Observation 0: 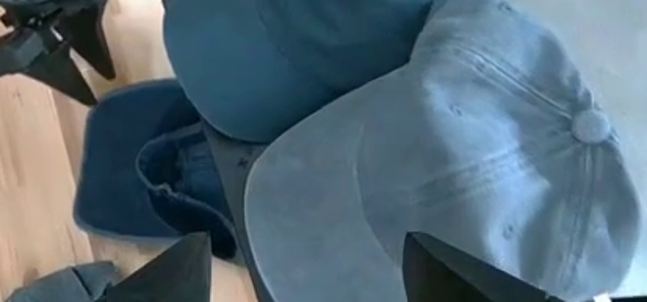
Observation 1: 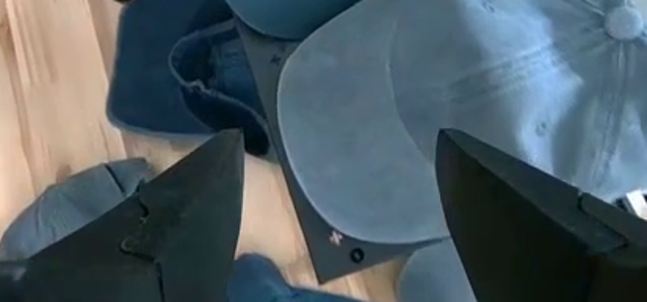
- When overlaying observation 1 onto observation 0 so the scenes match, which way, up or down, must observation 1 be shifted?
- Down
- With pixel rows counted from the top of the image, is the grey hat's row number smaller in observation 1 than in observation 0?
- Yes
